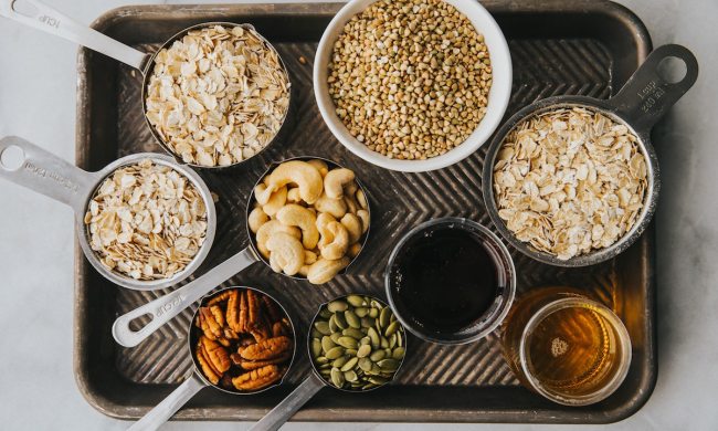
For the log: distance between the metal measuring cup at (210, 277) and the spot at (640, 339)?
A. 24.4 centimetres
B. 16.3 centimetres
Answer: A
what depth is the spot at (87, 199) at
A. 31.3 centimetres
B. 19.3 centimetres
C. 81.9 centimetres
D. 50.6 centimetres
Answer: D
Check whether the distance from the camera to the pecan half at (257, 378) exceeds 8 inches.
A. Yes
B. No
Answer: A
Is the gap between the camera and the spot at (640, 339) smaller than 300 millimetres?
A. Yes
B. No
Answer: B
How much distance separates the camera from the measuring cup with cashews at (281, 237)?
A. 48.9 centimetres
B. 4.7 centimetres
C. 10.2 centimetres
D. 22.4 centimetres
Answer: A
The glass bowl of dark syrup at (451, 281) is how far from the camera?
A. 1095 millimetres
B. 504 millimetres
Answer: B
